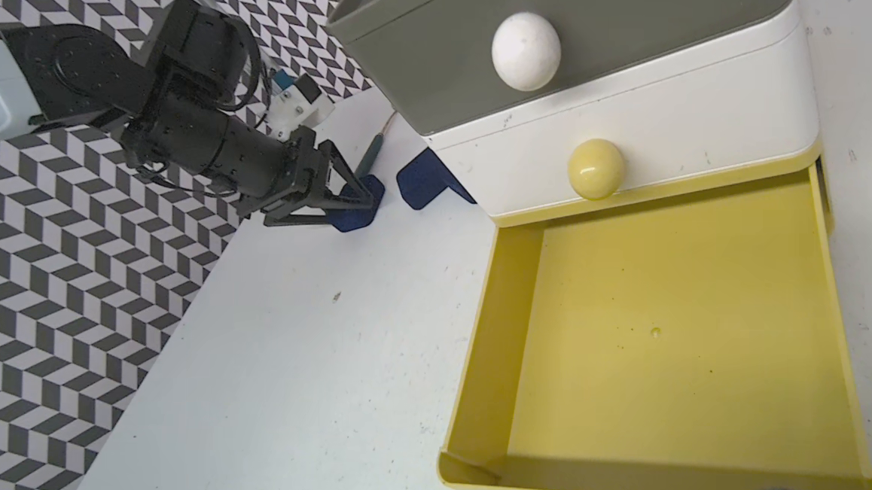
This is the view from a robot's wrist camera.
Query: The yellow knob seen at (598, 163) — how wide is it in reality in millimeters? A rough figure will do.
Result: 28
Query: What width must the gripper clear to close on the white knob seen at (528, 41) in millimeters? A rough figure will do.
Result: 27
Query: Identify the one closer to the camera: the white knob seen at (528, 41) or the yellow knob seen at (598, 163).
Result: white knob
